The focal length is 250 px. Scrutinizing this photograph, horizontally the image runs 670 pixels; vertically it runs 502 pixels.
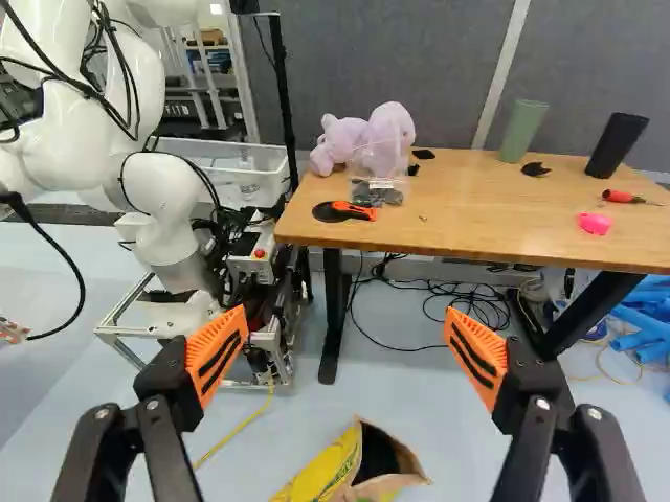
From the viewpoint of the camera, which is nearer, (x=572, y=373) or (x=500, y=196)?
(x=500, y=196)

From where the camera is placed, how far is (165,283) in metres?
0.580

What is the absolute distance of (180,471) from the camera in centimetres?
8.2

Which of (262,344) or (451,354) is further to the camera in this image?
(451,354)

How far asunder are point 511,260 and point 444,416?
693mm

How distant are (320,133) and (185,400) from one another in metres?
1.069

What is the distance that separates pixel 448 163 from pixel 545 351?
0.867 m

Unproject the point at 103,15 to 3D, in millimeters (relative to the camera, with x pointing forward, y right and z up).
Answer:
(385, -398, 407)

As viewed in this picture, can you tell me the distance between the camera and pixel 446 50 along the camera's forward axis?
829mm

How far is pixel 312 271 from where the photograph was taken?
1424mm

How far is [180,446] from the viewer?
3.51 inches

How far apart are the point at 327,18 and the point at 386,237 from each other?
0.804 m

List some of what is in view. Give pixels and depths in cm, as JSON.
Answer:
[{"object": "table", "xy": [470, 205], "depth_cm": 61.0}]

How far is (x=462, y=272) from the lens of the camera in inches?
53.20

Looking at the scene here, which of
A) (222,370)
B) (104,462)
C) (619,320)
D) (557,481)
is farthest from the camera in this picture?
(619,320)

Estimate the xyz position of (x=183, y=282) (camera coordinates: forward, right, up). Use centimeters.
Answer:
(58.7, -37.7, -5.4)

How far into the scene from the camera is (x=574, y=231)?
527mm

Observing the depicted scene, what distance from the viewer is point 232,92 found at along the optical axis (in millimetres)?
2325
